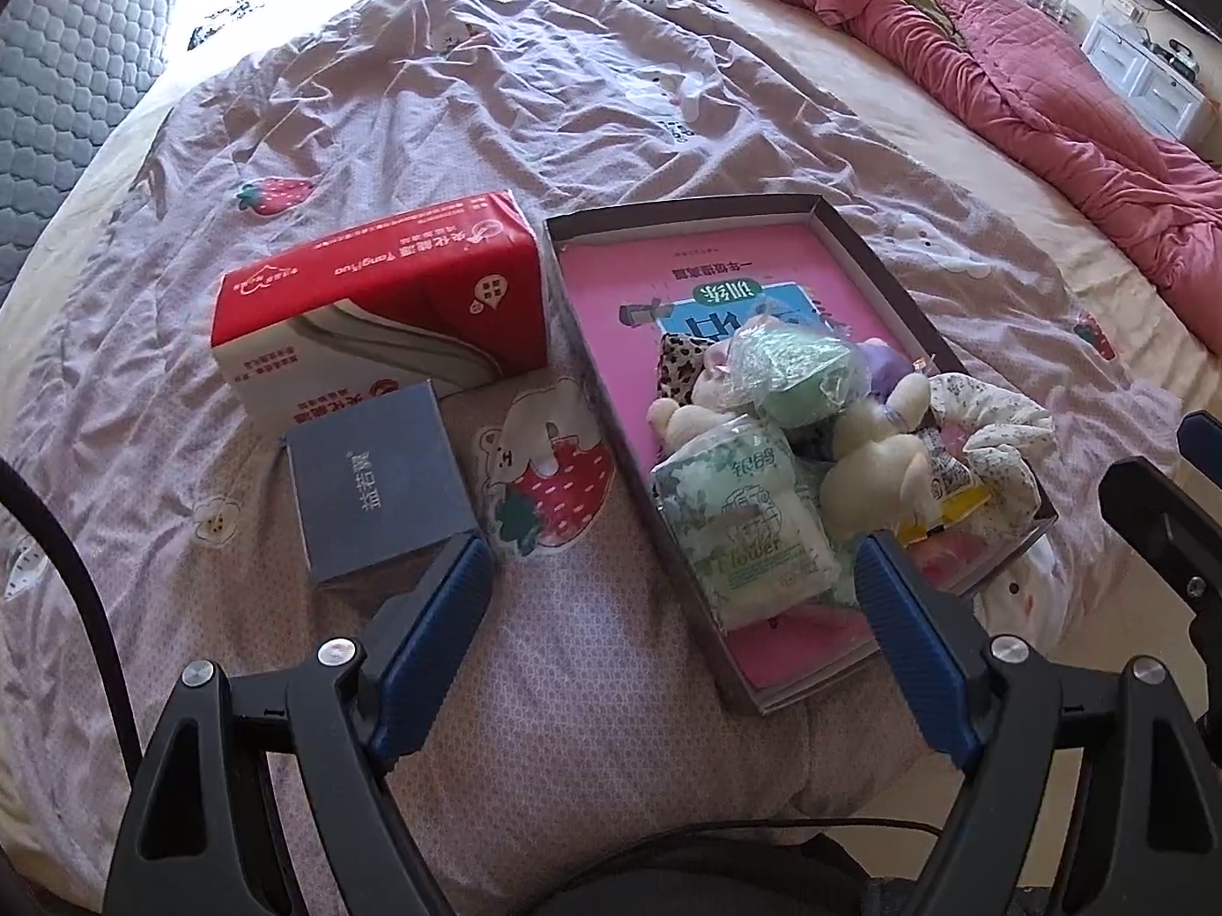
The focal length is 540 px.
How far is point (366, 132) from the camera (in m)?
0.416
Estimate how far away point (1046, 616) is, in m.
0.268
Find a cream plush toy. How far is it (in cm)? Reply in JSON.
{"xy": [877, 474], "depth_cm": 21.3}
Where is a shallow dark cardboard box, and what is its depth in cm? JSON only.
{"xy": [847, 232], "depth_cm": 39.1}
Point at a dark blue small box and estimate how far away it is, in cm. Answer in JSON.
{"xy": [380, 483], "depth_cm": 19.2}
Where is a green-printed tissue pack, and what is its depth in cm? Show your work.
Location: (750, 527)
Edges: (704, 434), (793, 606)
Size in pixels = √((793 - 704)² + (606 - 434)²) = 194 px
Actual size ≈ 8.0 cm
Depth = focal length × actual size / size in pixels = 540 × 8.0 / 194 = 22.3 cm
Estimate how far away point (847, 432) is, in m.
0.230
